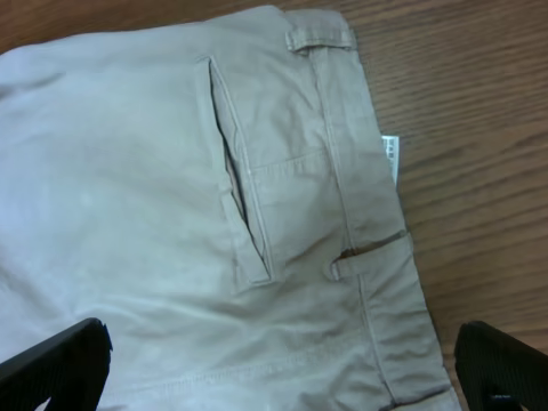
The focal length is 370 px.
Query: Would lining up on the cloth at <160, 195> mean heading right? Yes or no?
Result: No.
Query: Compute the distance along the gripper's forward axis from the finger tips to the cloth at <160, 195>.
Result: Approximately 17.4 centimeters.
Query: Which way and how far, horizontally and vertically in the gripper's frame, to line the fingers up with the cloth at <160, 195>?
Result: 8.9 centimeters left, then 3.5 centimeters down.
